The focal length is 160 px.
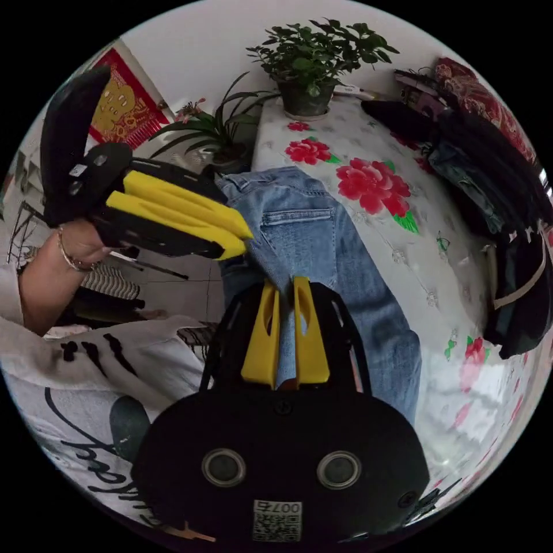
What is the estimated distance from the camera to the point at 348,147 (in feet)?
0.990

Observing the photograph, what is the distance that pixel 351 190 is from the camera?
0.879 feet

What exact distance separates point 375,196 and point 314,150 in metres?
0.189

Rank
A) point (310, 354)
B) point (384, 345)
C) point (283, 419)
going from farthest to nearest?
point (384, 345) > point (310, 354) > point (283, 419)

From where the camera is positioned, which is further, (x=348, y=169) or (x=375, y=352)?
(x=348, y=169)

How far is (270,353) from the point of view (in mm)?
68

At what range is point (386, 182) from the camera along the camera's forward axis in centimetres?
26.2

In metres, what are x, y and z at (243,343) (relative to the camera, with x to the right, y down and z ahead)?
(-0.016, 0.029, 0.073)

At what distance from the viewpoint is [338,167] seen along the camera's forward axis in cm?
28.6

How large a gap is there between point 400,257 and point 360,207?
0.116 m

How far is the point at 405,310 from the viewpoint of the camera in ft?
0.692

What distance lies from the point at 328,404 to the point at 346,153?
460mm

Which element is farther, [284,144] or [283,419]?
[284,144]

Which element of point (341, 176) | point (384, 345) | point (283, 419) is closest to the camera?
point (283, 419)

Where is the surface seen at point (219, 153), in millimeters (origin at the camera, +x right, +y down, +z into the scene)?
(-341, -758, 734)

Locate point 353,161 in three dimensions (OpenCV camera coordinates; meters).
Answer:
(0.176, -0.280, 0.286)

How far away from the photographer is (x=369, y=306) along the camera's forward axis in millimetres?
205

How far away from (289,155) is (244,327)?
39.8 centimetres

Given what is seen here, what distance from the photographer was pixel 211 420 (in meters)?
0.039

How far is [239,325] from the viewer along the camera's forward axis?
81 mm

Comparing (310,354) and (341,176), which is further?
(341,176)

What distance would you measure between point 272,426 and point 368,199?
0.350m

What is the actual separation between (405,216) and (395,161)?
7.62 inches
